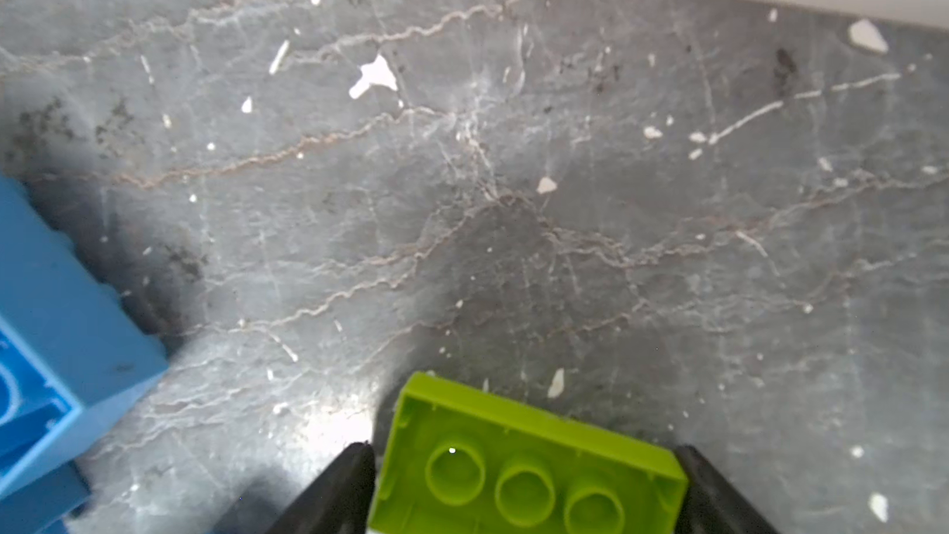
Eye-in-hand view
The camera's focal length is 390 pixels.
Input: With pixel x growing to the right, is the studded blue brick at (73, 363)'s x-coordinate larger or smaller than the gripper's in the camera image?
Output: Smaller.
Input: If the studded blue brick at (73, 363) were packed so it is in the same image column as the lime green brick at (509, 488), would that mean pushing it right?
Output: Yes.
